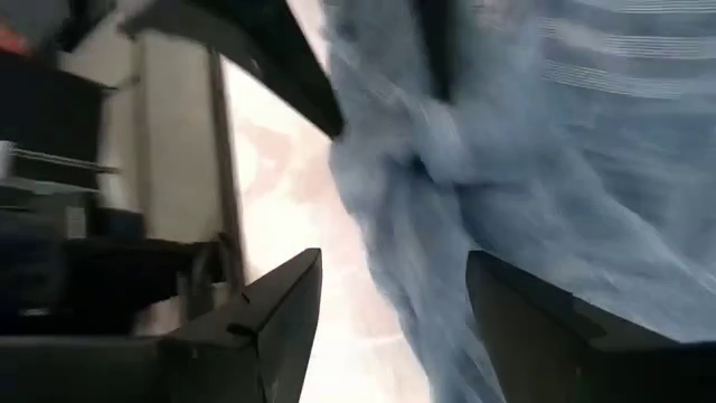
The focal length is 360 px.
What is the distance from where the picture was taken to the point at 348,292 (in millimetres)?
225

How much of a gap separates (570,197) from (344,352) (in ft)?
0.49

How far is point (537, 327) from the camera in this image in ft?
0.23

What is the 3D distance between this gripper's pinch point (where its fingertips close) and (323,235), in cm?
13.7

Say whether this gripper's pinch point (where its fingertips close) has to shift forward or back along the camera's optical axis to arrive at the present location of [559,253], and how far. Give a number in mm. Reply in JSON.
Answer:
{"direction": "forward", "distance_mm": 39}

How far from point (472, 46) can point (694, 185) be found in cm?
10.0

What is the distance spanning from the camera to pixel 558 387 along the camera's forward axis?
2.57 inches

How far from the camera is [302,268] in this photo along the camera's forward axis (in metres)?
0.09

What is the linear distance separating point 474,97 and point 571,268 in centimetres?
8.0

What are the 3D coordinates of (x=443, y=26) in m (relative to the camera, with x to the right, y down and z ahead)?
(0.027, -0.057, 0.118)

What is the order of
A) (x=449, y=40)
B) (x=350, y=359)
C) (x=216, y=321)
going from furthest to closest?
(x=350, y=359) → (x=449, y=40) → (x=216, y=321)

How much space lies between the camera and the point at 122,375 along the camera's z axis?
34mm

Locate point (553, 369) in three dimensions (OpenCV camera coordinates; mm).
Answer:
(36, 31, 66)

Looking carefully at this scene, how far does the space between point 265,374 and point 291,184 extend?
209 mm

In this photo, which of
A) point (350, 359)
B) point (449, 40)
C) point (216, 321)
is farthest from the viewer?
point (350, 359)

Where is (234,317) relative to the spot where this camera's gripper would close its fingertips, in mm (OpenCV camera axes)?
(-33, 2, -45)

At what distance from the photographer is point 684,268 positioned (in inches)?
5.22

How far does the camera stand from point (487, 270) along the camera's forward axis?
3.58 inches

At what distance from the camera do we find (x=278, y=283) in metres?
0.08

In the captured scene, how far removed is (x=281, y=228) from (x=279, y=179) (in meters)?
0.04

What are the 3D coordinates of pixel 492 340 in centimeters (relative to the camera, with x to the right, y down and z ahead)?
(3.3, 3.4, 8.9)

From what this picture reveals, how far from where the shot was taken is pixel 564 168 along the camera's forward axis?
0.15 m

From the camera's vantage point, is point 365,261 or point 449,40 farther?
point 365,261

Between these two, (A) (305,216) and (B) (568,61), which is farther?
(A) (305,216)

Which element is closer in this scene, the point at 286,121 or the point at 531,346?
the point at 531,346

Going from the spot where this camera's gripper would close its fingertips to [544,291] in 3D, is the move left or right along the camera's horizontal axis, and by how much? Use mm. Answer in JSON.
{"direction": "right", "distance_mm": 29}

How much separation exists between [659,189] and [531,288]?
105 millimetres
